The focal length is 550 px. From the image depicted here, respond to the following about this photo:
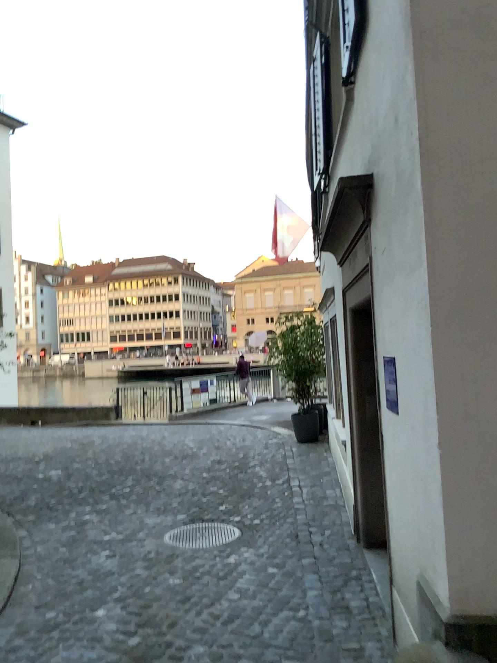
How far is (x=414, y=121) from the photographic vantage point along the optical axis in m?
2.02

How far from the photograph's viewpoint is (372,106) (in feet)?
9.39

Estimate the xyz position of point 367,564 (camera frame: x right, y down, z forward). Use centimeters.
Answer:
(92, 184, 423)

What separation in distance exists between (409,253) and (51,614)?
315 centimetres

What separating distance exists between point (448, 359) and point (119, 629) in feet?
8.76

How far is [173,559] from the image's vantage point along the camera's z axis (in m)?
4.34

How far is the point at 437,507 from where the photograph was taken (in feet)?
7.02

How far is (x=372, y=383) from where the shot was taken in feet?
14.3

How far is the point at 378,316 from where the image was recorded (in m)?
2.99

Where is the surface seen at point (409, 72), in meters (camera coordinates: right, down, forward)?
(0.60, -0.93, 2.05)

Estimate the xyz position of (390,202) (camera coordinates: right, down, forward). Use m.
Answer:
(0.66, -0.56, 2.52)

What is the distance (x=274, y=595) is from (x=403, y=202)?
2817 millimetres

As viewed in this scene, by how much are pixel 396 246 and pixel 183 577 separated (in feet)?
9.71

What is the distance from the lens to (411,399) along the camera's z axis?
90.8 inches

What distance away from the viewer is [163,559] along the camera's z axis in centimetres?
434

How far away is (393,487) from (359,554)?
7.29 feet

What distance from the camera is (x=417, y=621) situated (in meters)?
2.22

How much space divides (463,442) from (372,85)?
187cm
